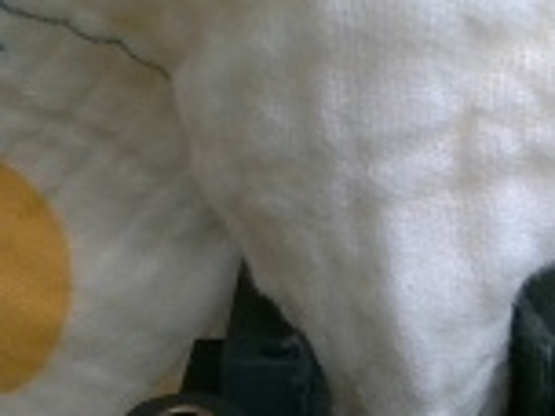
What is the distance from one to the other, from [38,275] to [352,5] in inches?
1.91

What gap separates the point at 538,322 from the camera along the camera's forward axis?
7.7 cm

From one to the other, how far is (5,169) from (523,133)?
0.058 metres

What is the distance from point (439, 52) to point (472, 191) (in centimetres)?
1.3

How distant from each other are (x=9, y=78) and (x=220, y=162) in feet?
0.087

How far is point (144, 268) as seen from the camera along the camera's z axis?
0.314 ft

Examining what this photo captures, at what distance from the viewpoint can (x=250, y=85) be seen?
75 mm

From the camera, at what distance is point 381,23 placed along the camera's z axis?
0.070m

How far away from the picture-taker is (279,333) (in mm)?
81

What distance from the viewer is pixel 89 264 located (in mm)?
94

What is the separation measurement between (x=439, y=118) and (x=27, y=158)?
1.89 inches

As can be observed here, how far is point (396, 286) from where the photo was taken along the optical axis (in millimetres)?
75

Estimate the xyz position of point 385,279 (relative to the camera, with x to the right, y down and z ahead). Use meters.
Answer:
(0.010, 0.007, 0.075)

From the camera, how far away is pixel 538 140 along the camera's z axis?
7.4cm

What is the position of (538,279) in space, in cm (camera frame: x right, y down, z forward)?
(2.9, 0.8, 8.7)

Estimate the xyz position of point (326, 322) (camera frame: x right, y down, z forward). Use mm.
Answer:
(5, 12, 80)

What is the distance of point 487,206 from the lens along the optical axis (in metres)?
0.075
